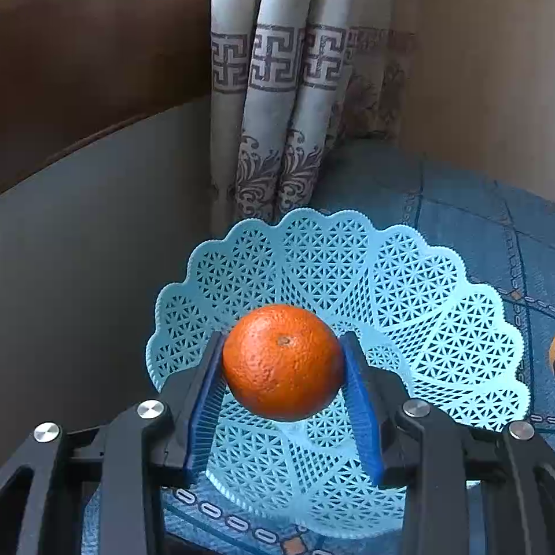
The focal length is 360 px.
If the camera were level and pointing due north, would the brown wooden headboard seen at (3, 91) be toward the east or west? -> west
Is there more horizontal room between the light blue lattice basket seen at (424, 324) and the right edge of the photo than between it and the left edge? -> no
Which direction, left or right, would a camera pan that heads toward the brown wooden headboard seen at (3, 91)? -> left
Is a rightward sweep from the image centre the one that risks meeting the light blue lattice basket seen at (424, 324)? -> yes
